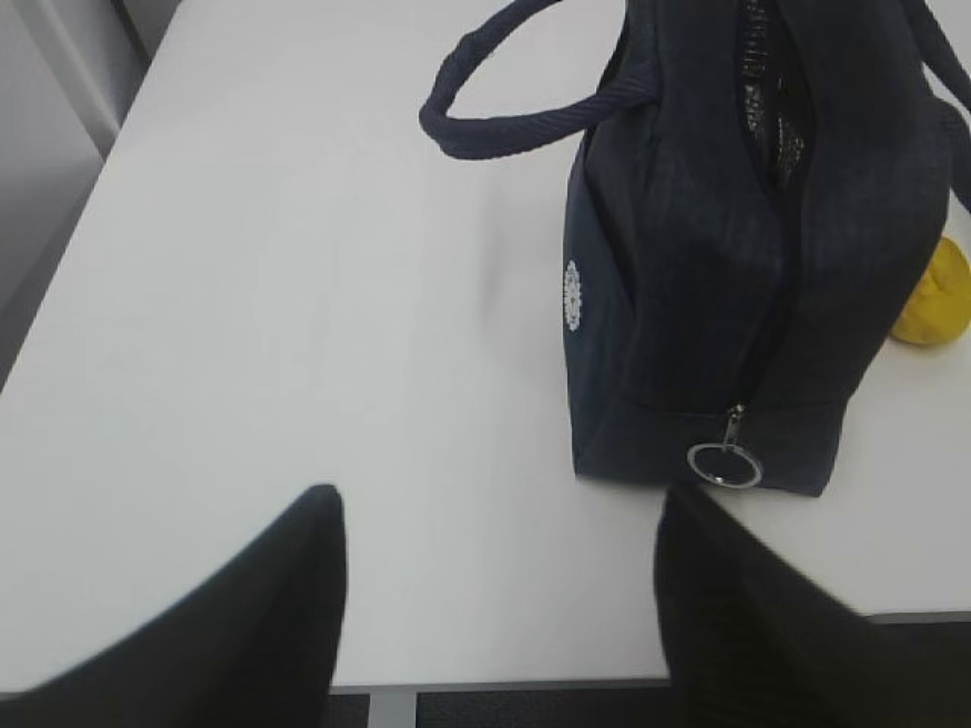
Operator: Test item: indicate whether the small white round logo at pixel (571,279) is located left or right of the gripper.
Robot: right
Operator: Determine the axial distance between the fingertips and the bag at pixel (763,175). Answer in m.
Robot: 0.138
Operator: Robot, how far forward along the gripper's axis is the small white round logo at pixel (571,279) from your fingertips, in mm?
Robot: 239
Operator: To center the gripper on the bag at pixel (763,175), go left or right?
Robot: right
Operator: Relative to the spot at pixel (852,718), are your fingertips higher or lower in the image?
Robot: higher
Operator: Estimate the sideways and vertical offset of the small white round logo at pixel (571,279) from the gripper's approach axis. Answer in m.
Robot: right by 0.037, down by 0.028
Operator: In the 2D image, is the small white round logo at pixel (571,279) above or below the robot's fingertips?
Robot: above
